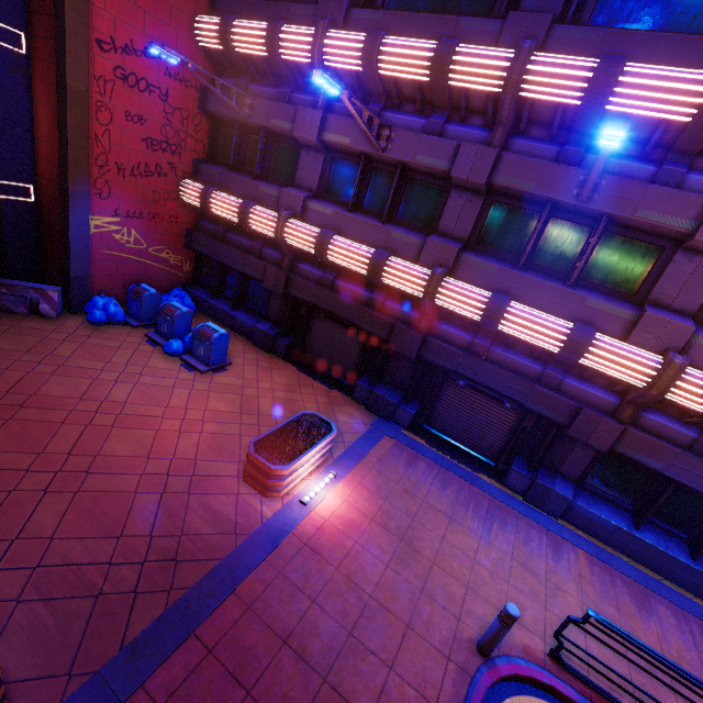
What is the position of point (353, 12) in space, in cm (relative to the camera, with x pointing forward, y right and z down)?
(897, 4, -865)

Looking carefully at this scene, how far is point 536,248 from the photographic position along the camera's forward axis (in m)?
8.72

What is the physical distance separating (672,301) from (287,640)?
31.6ft

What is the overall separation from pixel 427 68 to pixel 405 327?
608cm

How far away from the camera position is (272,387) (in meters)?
10.8

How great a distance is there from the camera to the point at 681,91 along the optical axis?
6.11m

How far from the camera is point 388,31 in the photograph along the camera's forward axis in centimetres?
866

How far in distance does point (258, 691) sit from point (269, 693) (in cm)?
14

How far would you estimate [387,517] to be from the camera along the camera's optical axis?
749 cm

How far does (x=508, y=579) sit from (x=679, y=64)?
33.5 feet

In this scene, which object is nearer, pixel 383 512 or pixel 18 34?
pixel 383 512

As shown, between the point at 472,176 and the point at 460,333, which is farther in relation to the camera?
the point at 460,333

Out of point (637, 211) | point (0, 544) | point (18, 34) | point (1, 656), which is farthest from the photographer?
point (18, 34)

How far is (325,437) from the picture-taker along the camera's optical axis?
795 cm

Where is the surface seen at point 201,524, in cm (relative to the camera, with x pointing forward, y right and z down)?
(615, -262, 303)

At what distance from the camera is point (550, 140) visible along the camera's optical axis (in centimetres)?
789

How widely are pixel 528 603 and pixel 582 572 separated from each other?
2.03 meters

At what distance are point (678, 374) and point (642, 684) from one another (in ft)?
17.8

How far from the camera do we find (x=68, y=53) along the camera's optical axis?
8.62 meters

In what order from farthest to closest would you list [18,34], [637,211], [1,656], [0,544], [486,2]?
[18,34]
[486,2]
[637,211]
[0,544]
[1,656]

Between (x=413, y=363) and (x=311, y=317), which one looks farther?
(x=311, y=317)

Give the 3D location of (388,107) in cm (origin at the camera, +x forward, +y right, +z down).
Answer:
(947, 99, -658)

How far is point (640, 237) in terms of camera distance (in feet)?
24.9
